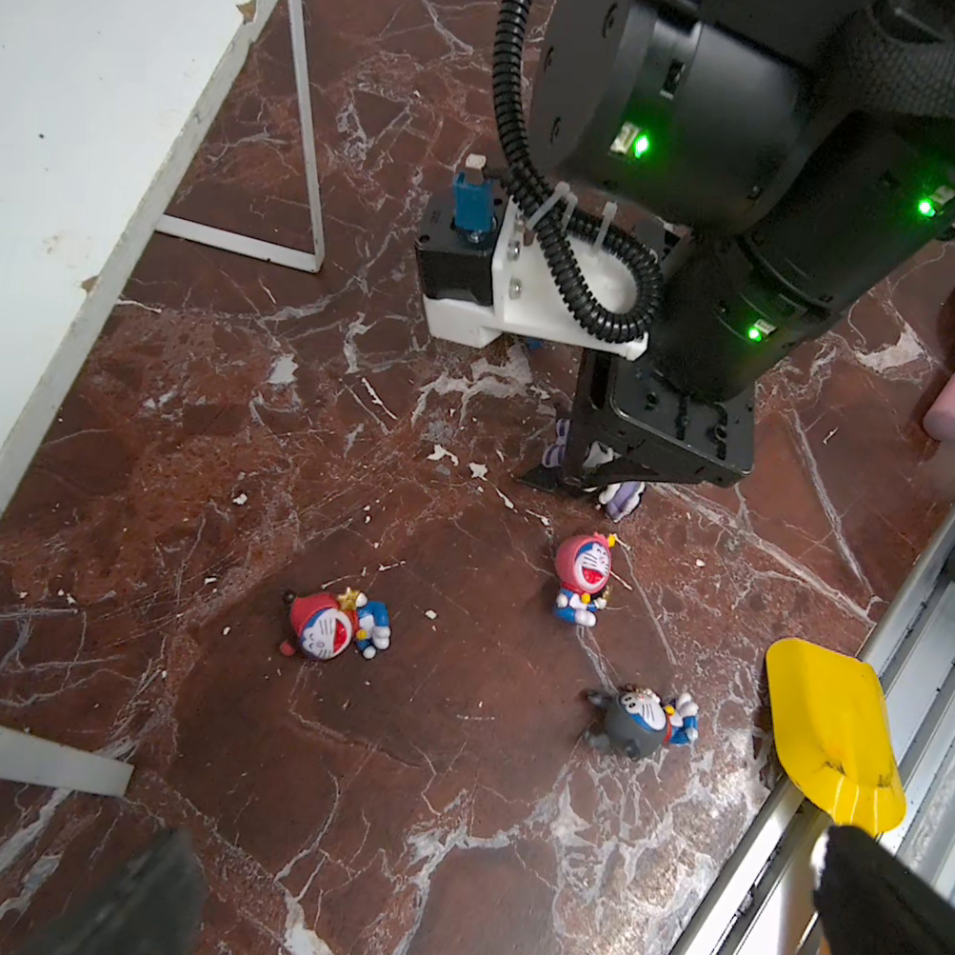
(1) Could you tell me how far to the left or right the red-hooded toy at x=334, y=624 is from the fingers? Roughly is fine. Tell me briefly.
Solution: Around 76 mm to the left.
(2) From where this photo was taken, how far away is the red-hooded toy at x=334, y=624? Roughly is fine. Tell me briefly.
Solution: The depth is 292 mm.
